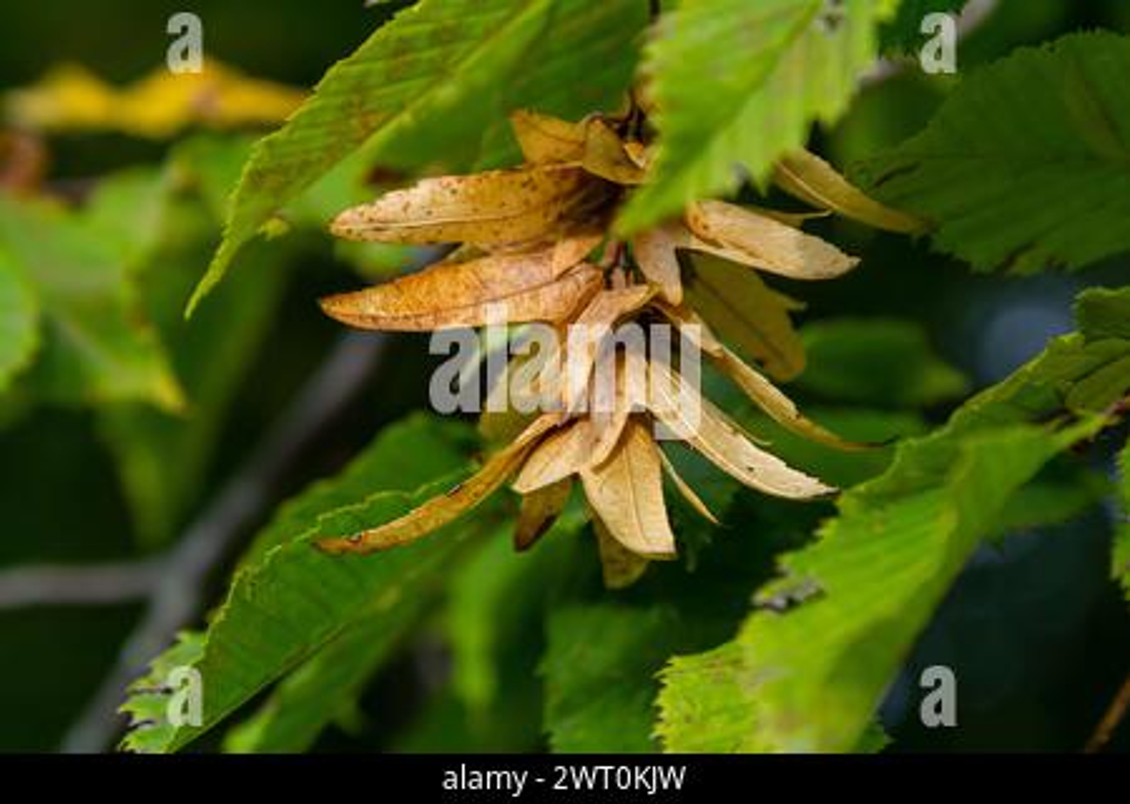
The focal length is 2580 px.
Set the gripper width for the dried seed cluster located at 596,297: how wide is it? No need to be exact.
Approx. 57 millimeters.
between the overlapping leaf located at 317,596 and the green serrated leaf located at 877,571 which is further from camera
The overlapping leaf.
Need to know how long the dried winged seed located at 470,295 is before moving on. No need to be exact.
Approx. 33 millimeters.
